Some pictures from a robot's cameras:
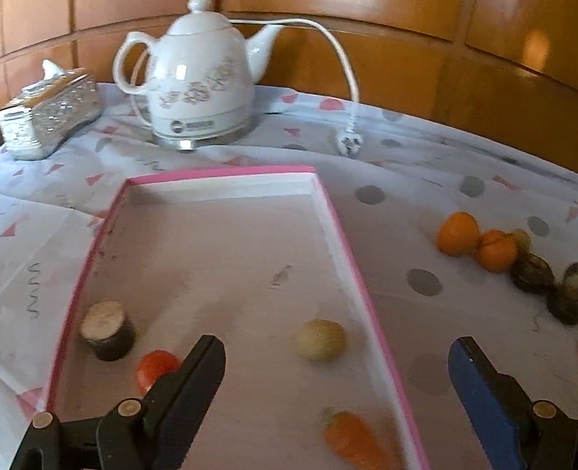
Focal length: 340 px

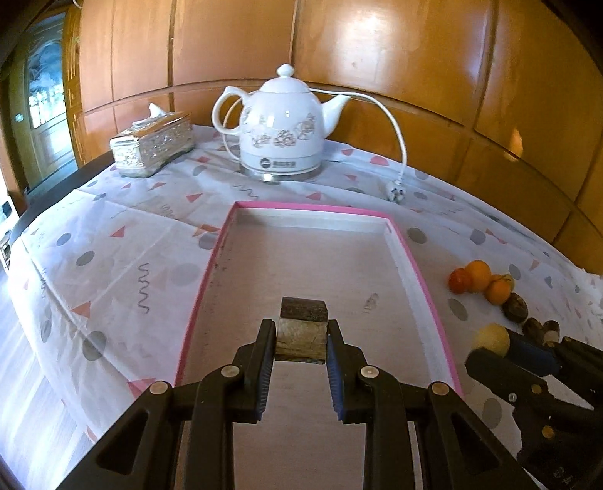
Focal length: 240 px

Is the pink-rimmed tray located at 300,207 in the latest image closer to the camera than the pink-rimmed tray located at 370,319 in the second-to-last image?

No

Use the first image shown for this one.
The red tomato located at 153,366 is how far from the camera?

0.152 m

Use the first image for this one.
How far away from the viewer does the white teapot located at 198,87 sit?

0.355 m

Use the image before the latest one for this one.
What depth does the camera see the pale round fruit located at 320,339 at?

0.178 m

